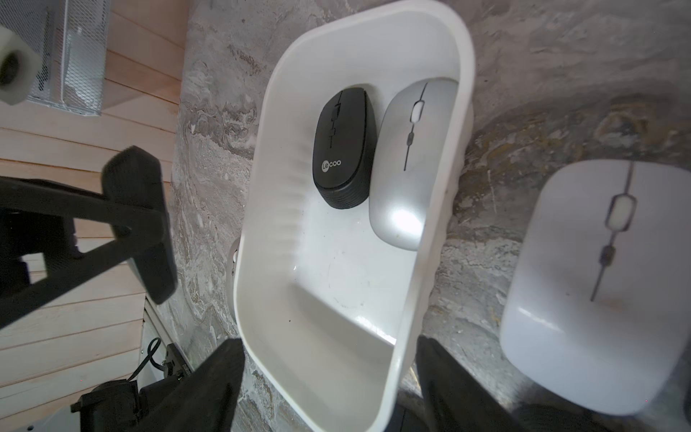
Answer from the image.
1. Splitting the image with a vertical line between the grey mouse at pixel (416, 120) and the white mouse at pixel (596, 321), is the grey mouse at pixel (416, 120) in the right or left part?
left
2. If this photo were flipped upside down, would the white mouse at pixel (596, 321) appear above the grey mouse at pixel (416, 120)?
yes
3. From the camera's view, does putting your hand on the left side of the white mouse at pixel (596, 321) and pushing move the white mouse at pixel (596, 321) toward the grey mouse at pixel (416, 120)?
no
